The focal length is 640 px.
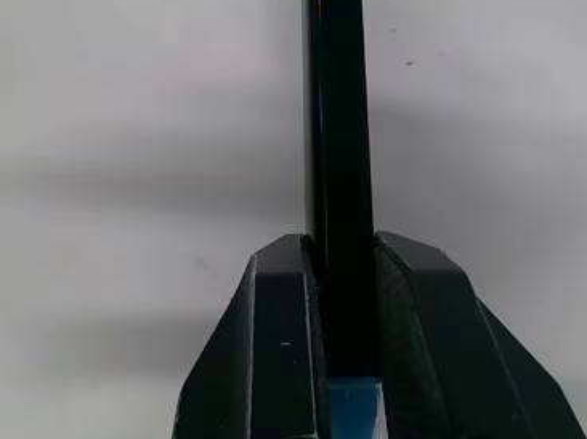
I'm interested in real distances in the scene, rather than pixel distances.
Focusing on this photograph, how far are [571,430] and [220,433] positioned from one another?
0.034m

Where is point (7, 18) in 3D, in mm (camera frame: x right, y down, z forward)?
(-76, -53, 162)

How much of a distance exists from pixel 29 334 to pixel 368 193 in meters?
0.089

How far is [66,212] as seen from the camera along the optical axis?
5.97 inches

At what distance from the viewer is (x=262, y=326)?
69 mm

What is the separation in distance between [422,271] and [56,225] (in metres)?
0.103

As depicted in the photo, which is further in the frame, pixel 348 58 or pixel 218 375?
pixel 348 58

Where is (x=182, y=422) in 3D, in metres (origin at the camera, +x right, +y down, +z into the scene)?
(-0.011, 0.020, 0.061)

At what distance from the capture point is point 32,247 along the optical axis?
5.76 inches

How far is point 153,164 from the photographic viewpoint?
0.162 metres

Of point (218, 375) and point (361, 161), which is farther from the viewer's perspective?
point (361, 161)

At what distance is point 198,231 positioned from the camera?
0.529 ft

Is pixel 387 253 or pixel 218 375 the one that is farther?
pixel 387 253

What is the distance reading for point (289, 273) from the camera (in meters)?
0.079

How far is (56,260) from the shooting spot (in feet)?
0.484

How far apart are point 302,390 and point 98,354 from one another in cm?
9.5

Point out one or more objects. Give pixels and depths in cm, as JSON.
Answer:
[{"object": "marker", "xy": [336, 79], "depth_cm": 10.1}]

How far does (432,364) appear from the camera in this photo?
6.6cm
